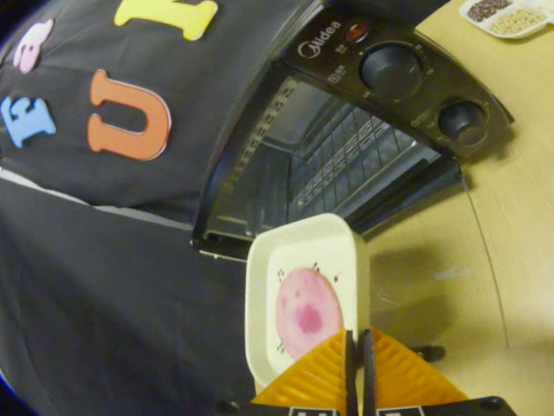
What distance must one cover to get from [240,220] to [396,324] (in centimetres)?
25.6

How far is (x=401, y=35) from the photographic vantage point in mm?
116

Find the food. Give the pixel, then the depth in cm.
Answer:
[306,313], 17.6 cm

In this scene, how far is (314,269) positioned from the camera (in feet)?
0.618

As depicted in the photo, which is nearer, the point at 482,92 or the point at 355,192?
the point at 482,92

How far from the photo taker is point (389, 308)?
0.264m

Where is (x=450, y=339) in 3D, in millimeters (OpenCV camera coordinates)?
(142, 130, 179)

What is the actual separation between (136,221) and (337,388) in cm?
96.8

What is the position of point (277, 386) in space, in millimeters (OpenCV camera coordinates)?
(-6, 79, 90)

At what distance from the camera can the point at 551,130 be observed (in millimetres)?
131

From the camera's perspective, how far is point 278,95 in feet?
0.598

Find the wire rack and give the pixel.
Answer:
[352, 152]

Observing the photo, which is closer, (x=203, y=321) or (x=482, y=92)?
(x=482, y=92)

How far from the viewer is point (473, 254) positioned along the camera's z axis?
0.610 feet

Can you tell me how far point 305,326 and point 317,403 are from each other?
0.099 metres

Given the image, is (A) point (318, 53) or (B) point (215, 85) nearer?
(A) point (318, 53)

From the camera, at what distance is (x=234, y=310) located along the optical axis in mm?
1083

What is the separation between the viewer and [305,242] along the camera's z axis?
207 mm

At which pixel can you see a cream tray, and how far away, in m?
(297, 241), 0.215 m

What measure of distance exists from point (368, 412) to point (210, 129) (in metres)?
0.734
